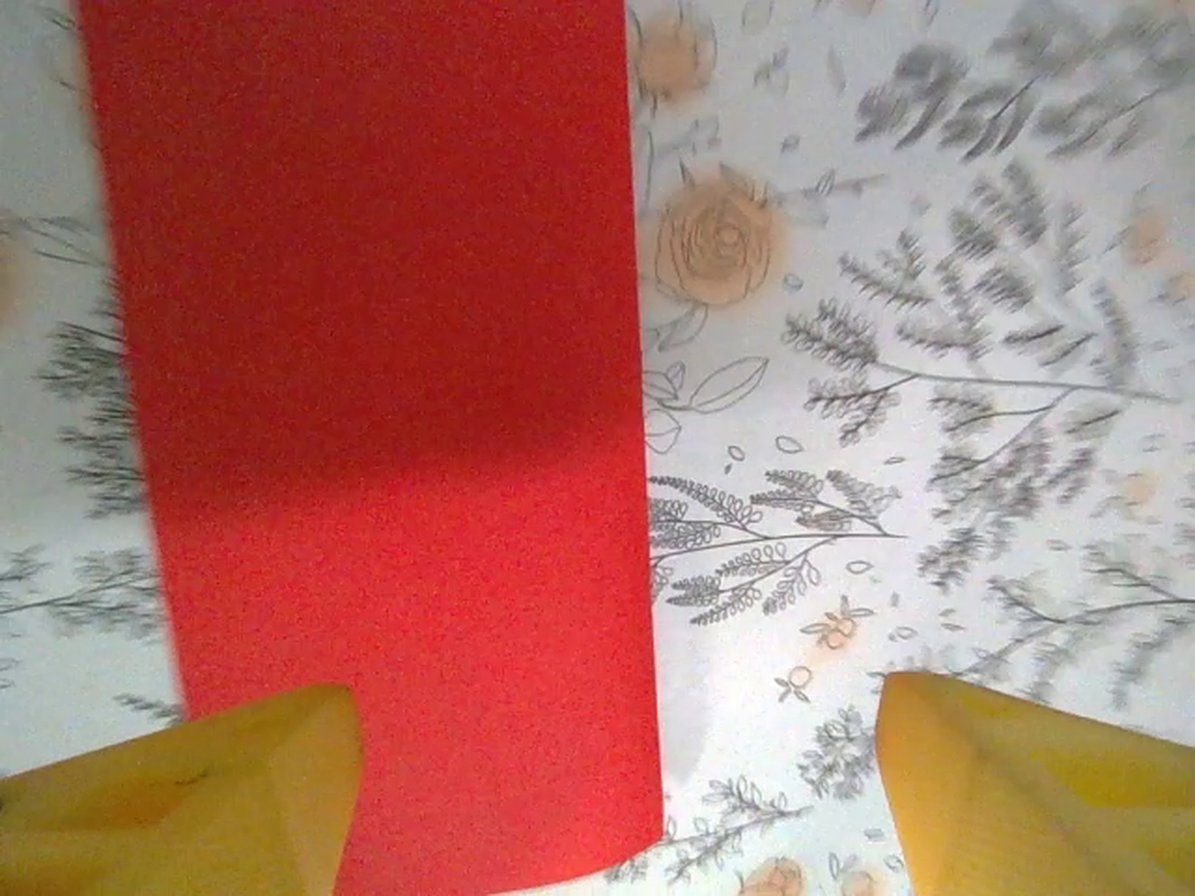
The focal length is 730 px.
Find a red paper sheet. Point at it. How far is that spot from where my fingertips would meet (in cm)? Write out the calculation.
Where the fingertips would meet: pixel (617, 715), depth: about 9.4 cm
Red paper sheet: pixel (370, 195), depth: about 13.9 cm
Ahead = object depth - fingertip depth = 13.9 - 9.4 = 4.5 cm
Right of the fingertips: about -4.7 cm
Down from the fingertips: about -8.3 cm
Distance = sqrt(ahead^2 + right^2 + down^2) = sqrt(4.5^2 + (-4.7)^2 + (-8.3)^2) = 10.5 cm
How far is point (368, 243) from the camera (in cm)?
14.0
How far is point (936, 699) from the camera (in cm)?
8.1
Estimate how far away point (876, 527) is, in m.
0.178
